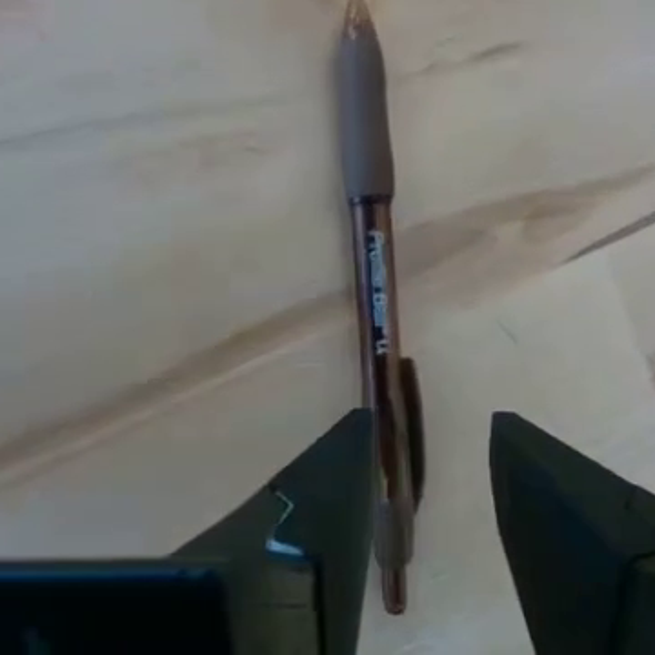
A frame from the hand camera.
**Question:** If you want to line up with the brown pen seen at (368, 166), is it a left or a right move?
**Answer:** left

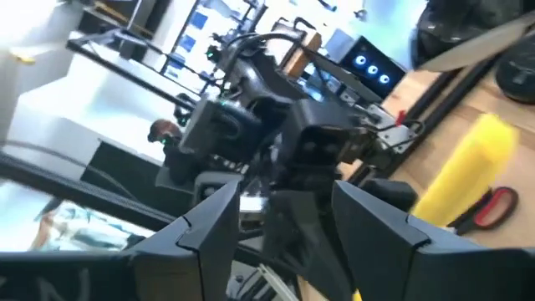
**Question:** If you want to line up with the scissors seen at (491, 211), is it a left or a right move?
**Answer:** right

